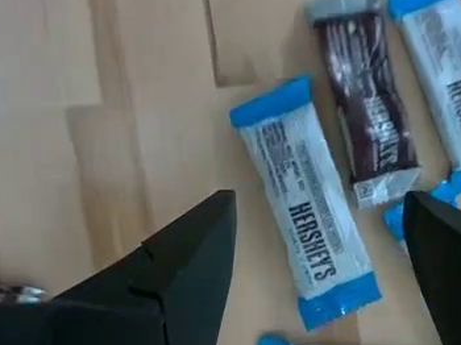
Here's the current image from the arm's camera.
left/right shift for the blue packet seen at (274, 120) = Left 1.7 cm.
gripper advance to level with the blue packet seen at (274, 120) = 5.8 cm.
